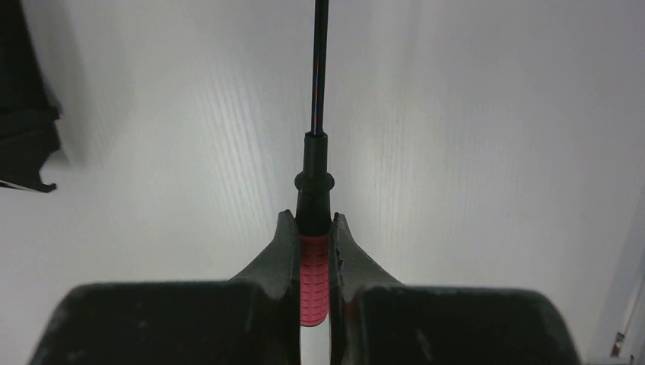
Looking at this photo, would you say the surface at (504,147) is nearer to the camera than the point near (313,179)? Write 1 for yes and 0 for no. 0
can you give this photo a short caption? gripper holding a thin rod-like object
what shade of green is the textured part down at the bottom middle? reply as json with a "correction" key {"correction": "it isn't green, the textured part is red"}
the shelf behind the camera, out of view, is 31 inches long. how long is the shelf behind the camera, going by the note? the note says it's 31 inches long.
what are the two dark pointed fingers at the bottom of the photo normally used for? they're used for gripping and holding things.
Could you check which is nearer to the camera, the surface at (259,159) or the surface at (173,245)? the surface at (259,159)
